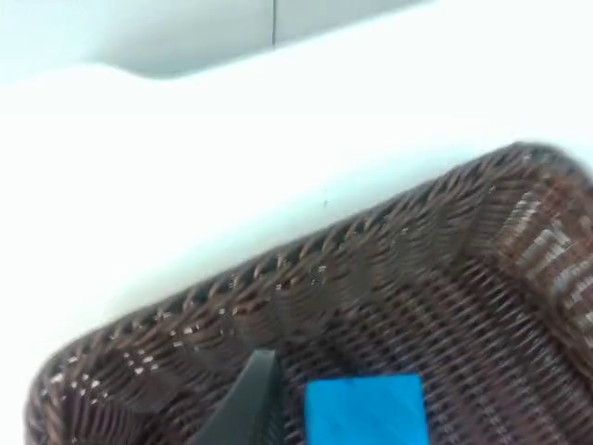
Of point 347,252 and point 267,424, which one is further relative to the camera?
point 347,252

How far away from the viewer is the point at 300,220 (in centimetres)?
34.7

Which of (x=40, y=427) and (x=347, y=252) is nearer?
(x=40, y=427)

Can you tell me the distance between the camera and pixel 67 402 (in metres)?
0.241

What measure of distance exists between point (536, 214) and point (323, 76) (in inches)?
6.52

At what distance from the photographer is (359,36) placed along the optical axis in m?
0.396

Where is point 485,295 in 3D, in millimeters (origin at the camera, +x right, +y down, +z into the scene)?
(105, 35, 324)

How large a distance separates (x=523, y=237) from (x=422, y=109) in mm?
115

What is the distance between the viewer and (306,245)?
0.268 meters

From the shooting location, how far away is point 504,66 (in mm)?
396

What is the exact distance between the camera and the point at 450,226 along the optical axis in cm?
30.4

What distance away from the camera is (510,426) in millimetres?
300

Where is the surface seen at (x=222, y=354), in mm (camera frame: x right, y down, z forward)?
(-39, 62, 290)

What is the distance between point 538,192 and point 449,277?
6.7cm

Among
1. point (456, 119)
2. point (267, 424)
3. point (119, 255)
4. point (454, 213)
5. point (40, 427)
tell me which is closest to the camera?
point (267, 424)

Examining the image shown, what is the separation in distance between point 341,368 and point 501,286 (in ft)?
0.341

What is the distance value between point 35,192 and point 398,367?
0.235 metres

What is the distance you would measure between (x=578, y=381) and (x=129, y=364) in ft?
0.771

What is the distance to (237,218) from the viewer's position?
0.345 metres

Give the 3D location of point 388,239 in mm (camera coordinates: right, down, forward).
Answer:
(44, 3, 283)

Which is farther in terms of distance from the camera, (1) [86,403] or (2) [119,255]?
(2) [119,255]

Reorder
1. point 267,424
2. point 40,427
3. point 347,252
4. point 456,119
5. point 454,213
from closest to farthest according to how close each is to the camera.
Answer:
point 267,424, point 40,427, point 347,252, point 454,213, point 456,119

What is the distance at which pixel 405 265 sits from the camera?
12.12 inches
